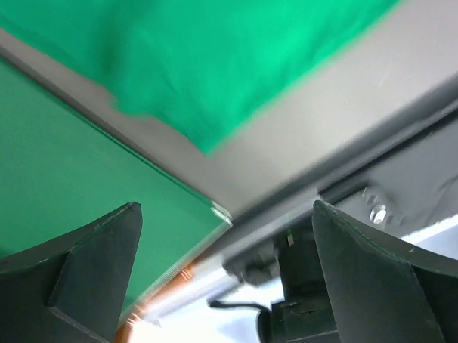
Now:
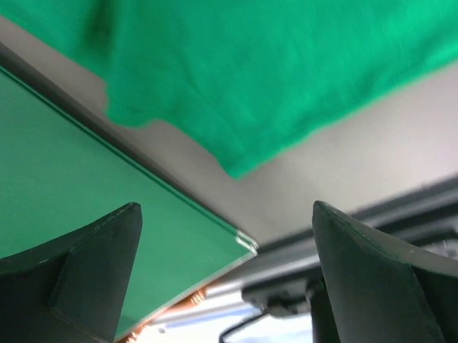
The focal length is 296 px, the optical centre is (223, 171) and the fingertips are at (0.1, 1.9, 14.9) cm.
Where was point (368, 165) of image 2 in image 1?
[299, 134]
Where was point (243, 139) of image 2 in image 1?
[208, 123]
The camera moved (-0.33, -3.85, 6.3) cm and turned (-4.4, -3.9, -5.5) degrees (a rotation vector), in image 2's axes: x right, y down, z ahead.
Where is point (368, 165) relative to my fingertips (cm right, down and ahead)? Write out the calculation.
Same point in image 1: (299, 134)
Lens distortion: small
Without the rotation = (299, 134) rotated by (4.4, 3.9, 5.5) degrees = (326, 118)
Shift in y = 118 - 165 = -47 px
Pixels from centre = 118 - 171 = -53 px
Depth = (focal length * move down - pixels from centre * move ahead) / shift = (296 * (-3.85) - (-53) * 6.3) / (-47) = (-1139.6 - (-333.9)) / (-47) = -805.7 / (-47) = 17.1 cm
Right of the camera = (x - centre x) * depth / focal length = (368 - 223) * 17.1 / 296 = 8.4 cm
Down from the camera = (y - centre y) * depth / focal length = (165 - 171) * 17.1 / 296 = -0.3 cm
Offset = (right, down, depth) - fingertips = (8.4, -0.3, 17.1) - (0.1, 1.9, 14.9) = (8.3, -2.2, 2.2) cm
Would closing now pinch that exact spot? no
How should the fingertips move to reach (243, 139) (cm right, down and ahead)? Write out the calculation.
Same point in image 1: (208, 123)
Lens distortion: small
Without the rotation = (208, 123) rotated by (4.4, 3.9, 5.5) degrees = (234, 99)
Shift in y = 99 - 139 = -40 px
Pixels from centre = 99 - 171 = -72 px
Depth = (focal length * move down - pixels from centre * move ahead) / shift = (296 * (-3.85) - (-72) * 6.3) / (-40) = (-1139.6 - (-453.6)) / (-40) = -686 / (-40) = 17.1 cm
Right of the camera = (x - centre x) * depth / focal length = (243 - 223) * 17.1 / 296 = 1.2 cm
Down from the camera = (y - centre y) * depth / focal length = (139 - 171) * 17.1 / 296 = -1.8 cm
Offset = (right, down, depth) - fingertips = (1.2, -1.8, 17.1) - (0.1, 1.9, 14.9) = (1.1, -3.7, 2.2) cm
Would closing now pinch that exact spot? no
